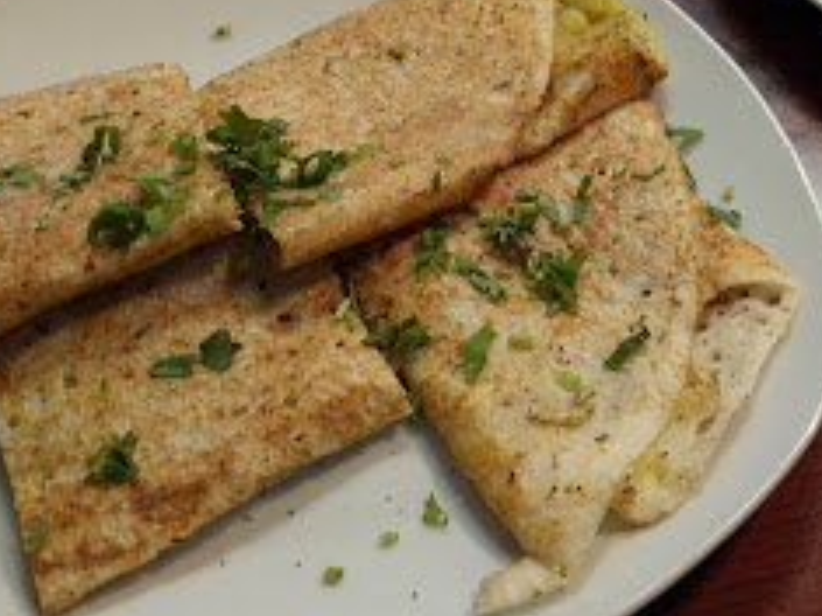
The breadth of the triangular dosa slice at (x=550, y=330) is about 8.3 centimetres.
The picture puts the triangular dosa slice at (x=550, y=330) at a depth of 37.1 centimetres.
